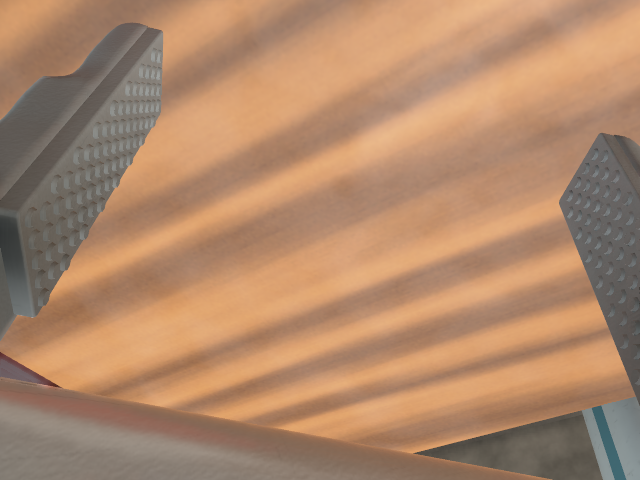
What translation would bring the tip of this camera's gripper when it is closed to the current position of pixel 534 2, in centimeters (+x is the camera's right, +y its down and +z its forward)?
(7.2, -6.6, 8.9)

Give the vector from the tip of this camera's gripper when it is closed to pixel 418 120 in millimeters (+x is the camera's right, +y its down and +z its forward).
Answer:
(32, -26, 126)

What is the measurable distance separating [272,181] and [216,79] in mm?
59

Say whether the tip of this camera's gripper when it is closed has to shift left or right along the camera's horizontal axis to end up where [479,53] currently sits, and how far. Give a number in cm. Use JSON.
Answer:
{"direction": "right", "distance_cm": 5.4}

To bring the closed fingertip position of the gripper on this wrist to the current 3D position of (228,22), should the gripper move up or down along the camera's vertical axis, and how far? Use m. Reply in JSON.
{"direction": "up", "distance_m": 0.063}

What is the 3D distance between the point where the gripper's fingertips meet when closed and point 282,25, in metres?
0.123

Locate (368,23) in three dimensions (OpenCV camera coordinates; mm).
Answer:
(20, -90, 242)

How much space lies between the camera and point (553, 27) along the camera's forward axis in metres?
0.237

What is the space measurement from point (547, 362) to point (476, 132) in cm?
17.9

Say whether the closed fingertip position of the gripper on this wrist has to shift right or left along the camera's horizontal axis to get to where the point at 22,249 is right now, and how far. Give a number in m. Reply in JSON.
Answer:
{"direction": "left", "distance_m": 0.056}

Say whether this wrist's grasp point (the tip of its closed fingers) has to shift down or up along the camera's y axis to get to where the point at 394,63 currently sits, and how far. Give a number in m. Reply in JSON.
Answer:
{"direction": "up", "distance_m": 0.048}

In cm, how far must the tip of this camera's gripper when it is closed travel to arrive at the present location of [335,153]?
14.2

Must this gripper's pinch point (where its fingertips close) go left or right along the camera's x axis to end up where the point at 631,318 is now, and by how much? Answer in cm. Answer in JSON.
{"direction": "right", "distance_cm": 4.7}

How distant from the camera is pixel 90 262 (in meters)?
0.345

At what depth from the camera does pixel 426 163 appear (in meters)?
0.283

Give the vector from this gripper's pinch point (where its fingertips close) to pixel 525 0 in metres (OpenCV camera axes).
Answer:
(0.068, -0.067, 0.088)

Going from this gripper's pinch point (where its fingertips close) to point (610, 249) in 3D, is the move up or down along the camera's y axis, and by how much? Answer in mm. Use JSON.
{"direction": "down", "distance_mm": 31}

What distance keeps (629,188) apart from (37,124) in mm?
115

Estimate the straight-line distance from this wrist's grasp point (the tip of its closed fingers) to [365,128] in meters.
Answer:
0.133

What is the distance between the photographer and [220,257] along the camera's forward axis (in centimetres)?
33.4
